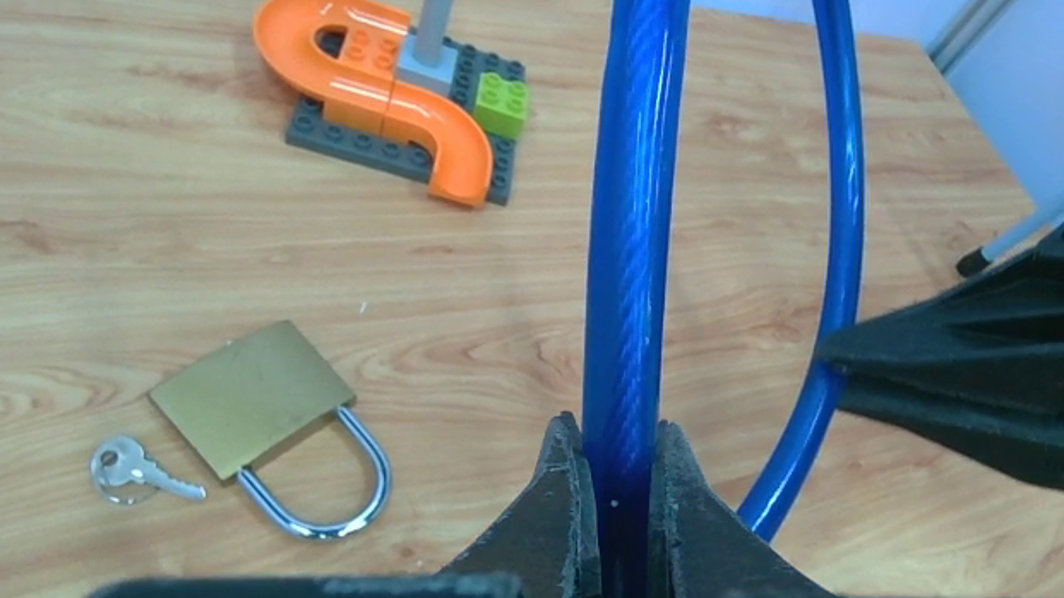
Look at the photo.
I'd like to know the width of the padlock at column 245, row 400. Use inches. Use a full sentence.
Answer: The span of the padlock at column 245, row 400 from edge to edge is 2.4 inches.
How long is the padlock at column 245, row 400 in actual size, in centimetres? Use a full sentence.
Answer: In real life, the padlock at column 245, row 400 is about 10.0 centimetres long.
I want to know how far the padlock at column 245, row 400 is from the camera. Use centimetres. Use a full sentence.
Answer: The padlock at column 245, row 400 appears at a camera distance of 31.5 centimetres.
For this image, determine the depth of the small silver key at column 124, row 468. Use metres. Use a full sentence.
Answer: From the lens, the small silver key at column 124, row 468 is about 0.293 metres away.
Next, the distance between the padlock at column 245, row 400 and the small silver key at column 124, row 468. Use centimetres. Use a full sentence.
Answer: The actual distance between the padlock at column 245, row 400 and the small silver key at column 124, row 468 is close to 5.1 centimetres.
